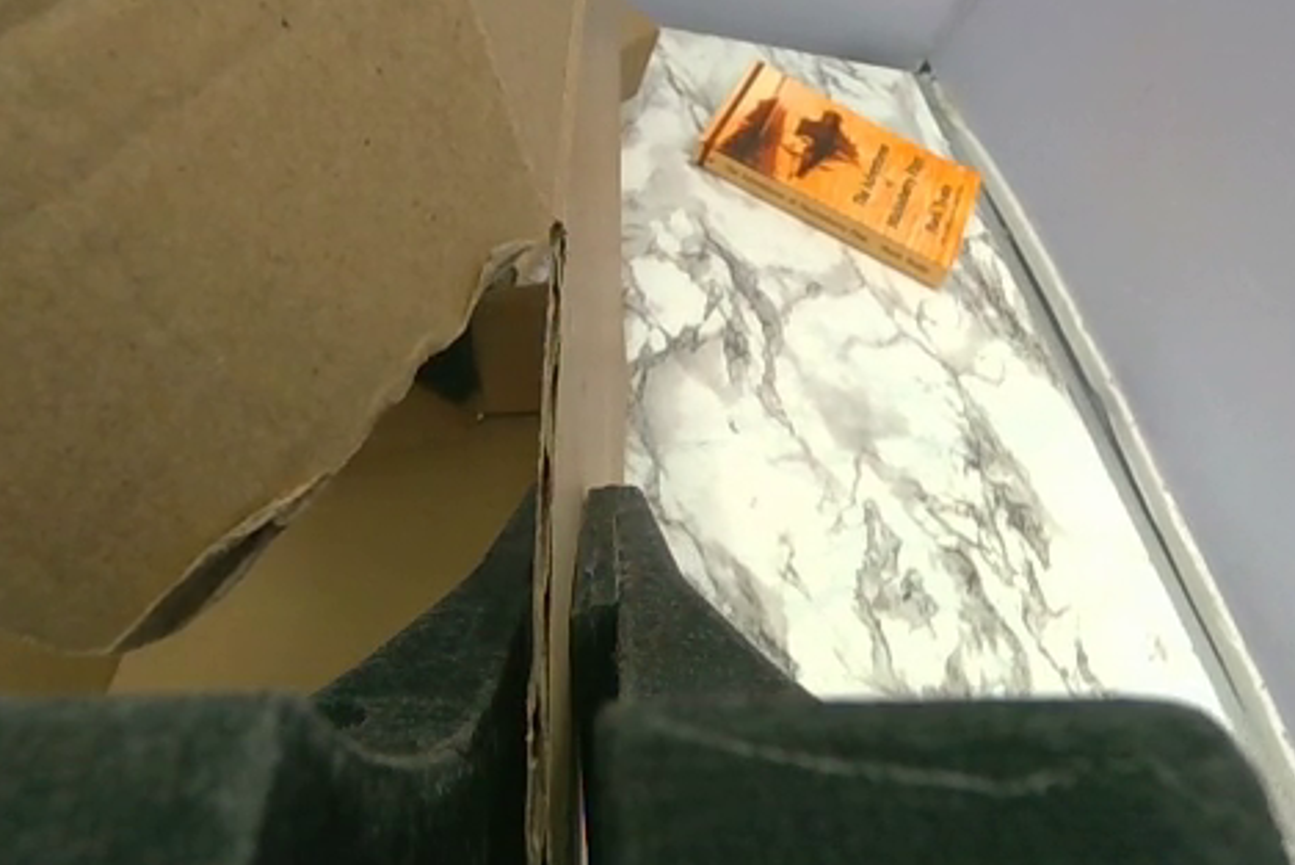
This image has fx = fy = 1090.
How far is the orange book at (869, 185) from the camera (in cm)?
69.6
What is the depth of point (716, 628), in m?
0.093
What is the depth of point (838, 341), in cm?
62.2
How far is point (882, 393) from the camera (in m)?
0.605
